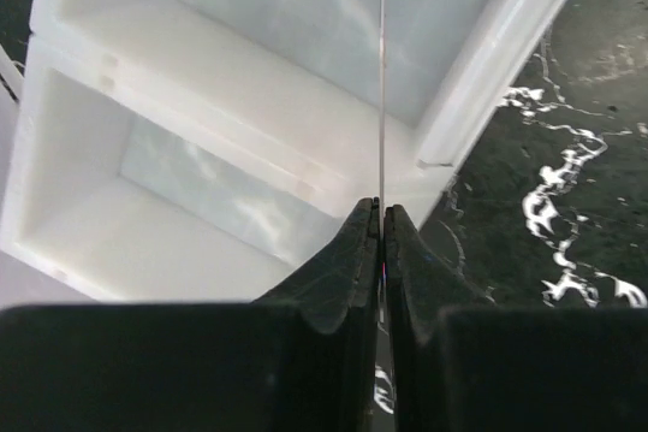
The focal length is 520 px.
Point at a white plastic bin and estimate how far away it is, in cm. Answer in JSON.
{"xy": [117, 214], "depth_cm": 28.9}
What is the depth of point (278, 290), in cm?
8.5
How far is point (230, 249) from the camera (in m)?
0.310
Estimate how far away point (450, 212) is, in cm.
29.1
